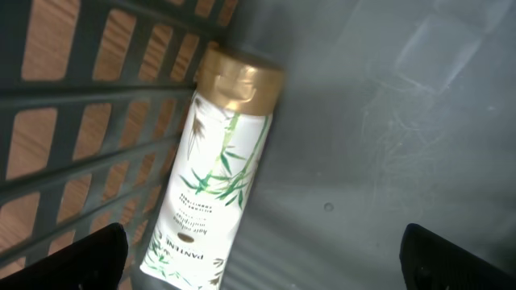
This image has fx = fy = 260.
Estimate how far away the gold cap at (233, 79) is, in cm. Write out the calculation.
Real size ≈ 4.7 cm
Endpoints: (200, 70), (278, 93)
Size in pixels = √((278 - 200)² + (93 - 70)²) = 81 px
Depth = focal length · real size / size in pixels = 260 · 4.7 / 81 = 15.1 cm
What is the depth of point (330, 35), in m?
0.162
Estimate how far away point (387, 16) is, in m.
0.153
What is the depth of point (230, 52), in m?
0.151
